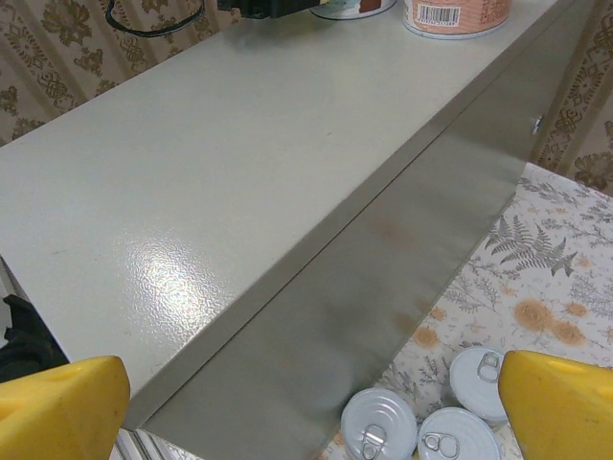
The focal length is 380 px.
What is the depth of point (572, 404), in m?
0.070
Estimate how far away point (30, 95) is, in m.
0.574
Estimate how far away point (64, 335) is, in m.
0.144
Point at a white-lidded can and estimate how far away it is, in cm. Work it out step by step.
Location: (452, 435)
Opposite edges: (419, 433), (493, 433)
Size in the image = 493 - 419 = 74 px
Actual size ~ 6.9 cm
Depth = focal length * actual size / size in the image = 380 * 6.9 / 74 = 35.4 cm
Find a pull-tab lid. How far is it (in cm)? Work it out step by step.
Location: (377, 422)
Opposite edges: (341, 424), (416, 424)
Size in the image = 416 - 341 = 75 px
Actual size ~ 7.3 cm
Depth = focal length * actual size / size in the image = 380 * 7.3 / 75 = 37.0 cm
